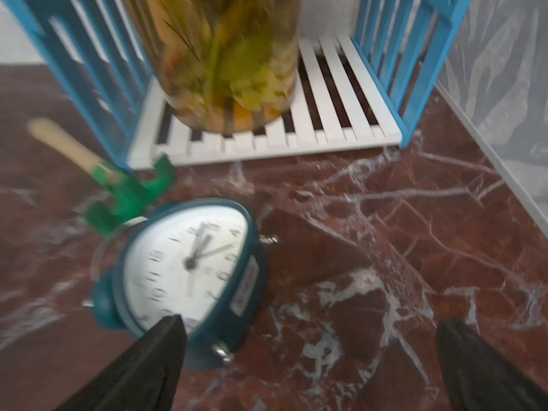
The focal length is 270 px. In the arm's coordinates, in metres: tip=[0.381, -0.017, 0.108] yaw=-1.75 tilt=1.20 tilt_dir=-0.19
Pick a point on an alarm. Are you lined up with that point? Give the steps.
Alarm: at (183, 268)
Spot straight below the gripper: (303, 374)
Offset right in the image ≈ -0.078 m
Offset up in the image ≈ 0.045 m
Image right, in the arm's axes = (cos(yaw), sin(yaw)) = (cos(-1.75), sin(-1.75)) = (-0.178, -0.984)
Image up, in the arm's axes = (-sin(yaw), cos(yaw)) = (0.984, -0.178)
Move = offset right × image right + offset up × image up = -0.078 × (-0.178, -0.984) + 0.045 × (0.984, -0.178) = (0.058, 0.069) m
New position = tip + move = (0.381, -0.017) + (0.058, 0.069) = (0.439, 0.052) m
Length of the move = √(0.058² + 0.069²) = 0.090 m
Lined up (within 0.02 m)? 0.090 ≥ 0.02, so no
